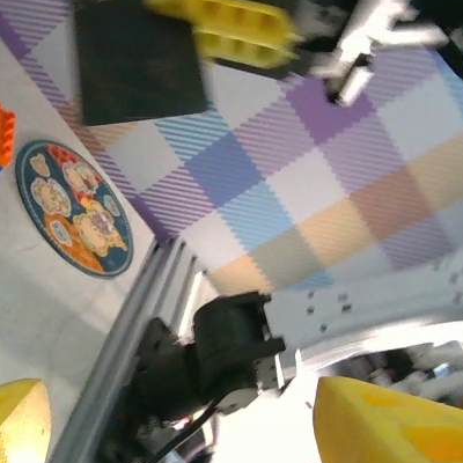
Is the dark VIP card at (139,61) beyond where the jaws end up after a 5.3 cm advance along their pointing direction?
A: No
B: Yes
Answer: B
Compute the lateral displacement of the dark VIP card at (139,61) from the center of the fingertips.
Answer: 1.6 cm to the left
To aim the TCP right at the dark VIP card at (139,61), is that up or down in the image?
A: up
B: down
Answer: A
